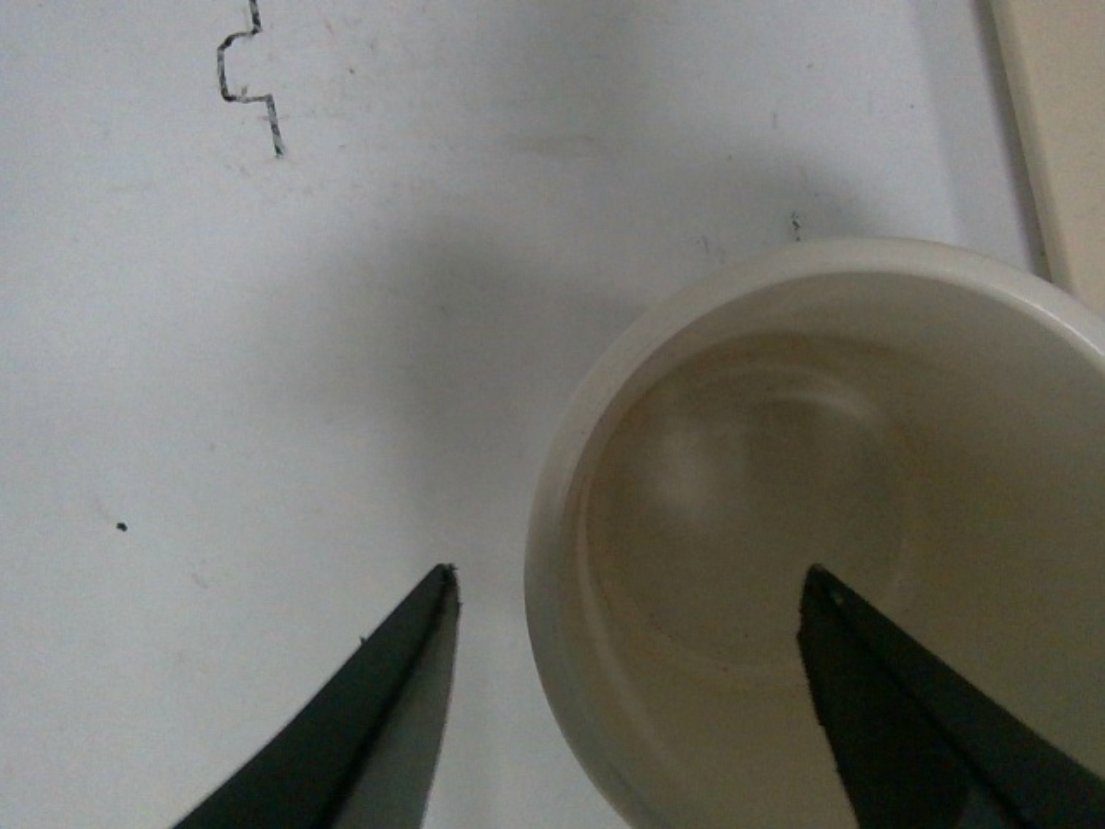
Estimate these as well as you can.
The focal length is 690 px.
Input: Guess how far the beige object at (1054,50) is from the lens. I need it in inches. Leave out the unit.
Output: 6.9
